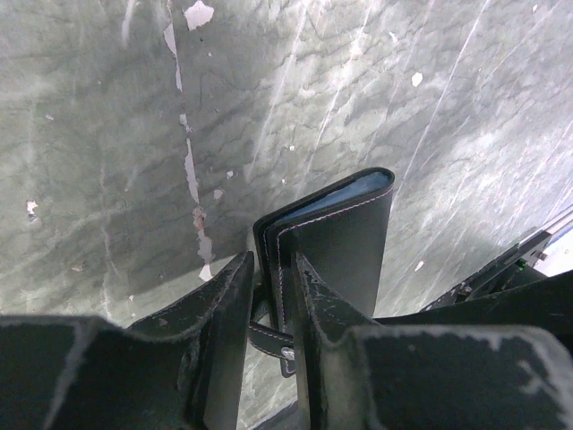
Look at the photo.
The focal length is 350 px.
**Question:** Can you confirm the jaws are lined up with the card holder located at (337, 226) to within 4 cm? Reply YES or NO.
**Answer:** YES

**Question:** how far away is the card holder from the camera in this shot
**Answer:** About 15.6 cm

